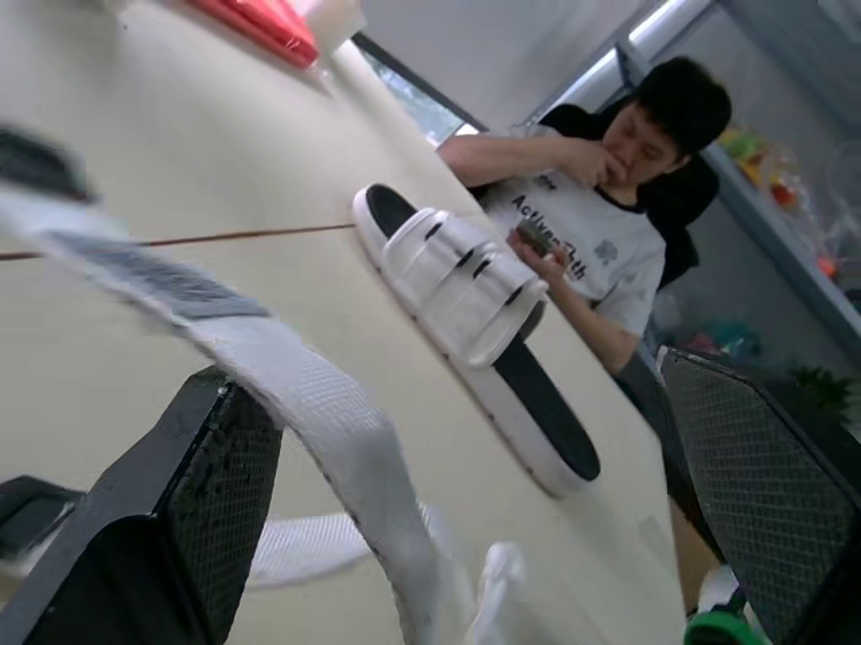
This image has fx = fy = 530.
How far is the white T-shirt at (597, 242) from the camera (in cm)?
109.9
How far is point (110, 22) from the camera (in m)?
0.30
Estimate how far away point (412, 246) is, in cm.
35.1
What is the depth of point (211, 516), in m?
0.07
